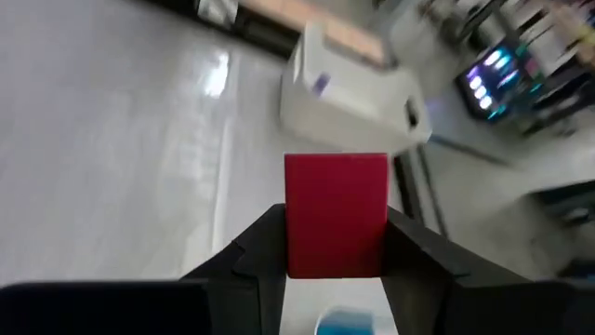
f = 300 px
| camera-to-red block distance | 8.9 cm |
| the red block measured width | 3.0 cm |
